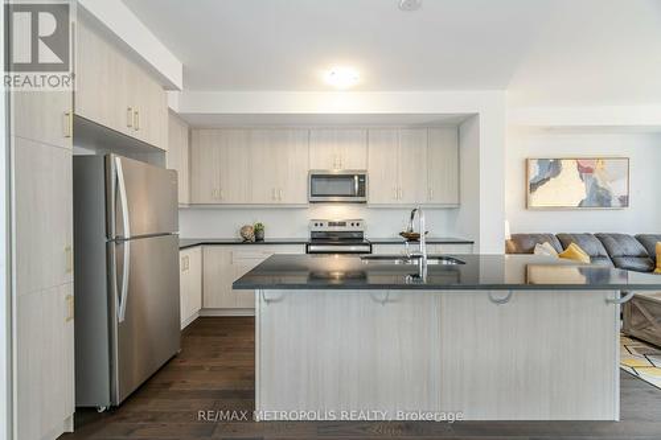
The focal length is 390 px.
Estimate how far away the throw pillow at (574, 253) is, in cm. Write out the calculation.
Endpoints: (558, 255), (590, 262)
True span ≈ 35.1 cm
Apparent span = √((590 - 558)² + (262 - 255)²) = 33 px
Distance = focal length × true span / apparent span = 390 × 35.1 / 33 = 414.8 cm
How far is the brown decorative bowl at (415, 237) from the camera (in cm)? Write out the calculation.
Endpoints: (398, 234), (428, 234)
True span ≈ 21.1 cm
Apparent span = 428 - 398 = 30 px
Distance = focal length × true span / apparent span = 390 × 21.1 / 30 = 274.3 cm
